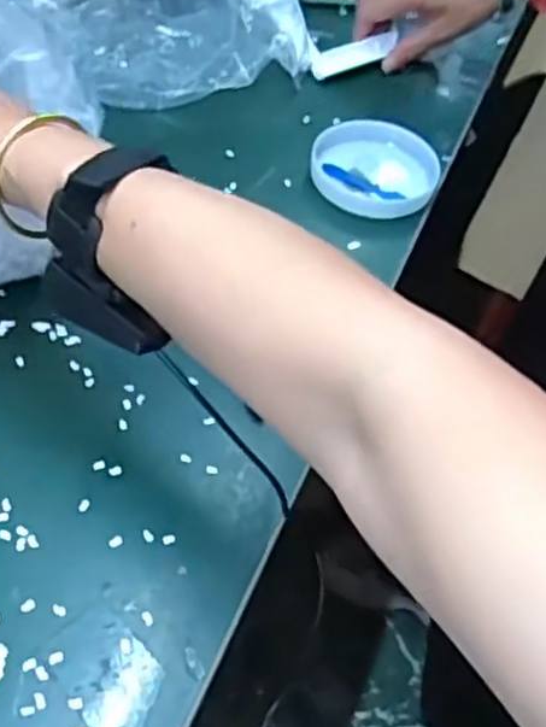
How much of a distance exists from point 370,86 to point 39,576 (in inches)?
21.16

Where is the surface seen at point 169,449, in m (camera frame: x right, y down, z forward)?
(-0.063, 0.052, 0.477)

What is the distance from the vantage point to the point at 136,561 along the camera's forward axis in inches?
16.97

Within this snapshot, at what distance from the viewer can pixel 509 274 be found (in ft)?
2.801

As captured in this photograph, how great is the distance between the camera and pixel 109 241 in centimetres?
35.0

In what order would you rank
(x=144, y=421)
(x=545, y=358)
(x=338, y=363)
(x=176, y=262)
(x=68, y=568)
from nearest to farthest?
(x=338, y=363) → (x=176, y=262) → (x=68, y=568) → (x=144, y=421) → (x=545, y=358)

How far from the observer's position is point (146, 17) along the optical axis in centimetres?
75.0

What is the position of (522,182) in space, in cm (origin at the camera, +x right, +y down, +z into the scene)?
(25.4, -18.5, 83.5)

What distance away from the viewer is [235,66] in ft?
2.268

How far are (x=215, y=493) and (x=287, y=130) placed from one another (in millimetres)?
358

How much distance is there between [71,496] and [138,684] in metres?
0.114

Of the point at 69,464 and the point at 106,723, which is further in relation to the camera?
the point at 69,464

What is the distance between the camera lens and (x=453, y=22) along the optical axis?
0.716 metres

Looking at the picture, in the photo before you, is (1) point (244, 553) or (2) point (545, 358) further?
(2) point (545, 358)

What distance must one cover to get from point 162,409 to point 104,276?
14.5cm

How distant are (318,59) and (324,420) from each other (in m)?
0.531

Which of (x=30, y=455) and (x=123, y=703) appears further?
(x=30, y=455)

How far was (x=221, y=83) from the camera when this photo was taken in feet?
2.287

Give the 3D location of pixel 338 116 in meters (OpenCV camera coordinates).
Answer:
(0.056, -0.215, 0.702)

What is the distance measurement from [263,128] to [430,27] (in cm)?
18.8

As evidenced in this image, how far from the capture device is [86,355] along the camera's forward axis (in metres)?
0.511

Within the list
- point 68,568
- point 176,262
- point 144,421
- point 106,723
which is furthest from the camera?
point 144,421

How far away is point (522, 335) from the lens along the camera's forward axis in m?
0.814
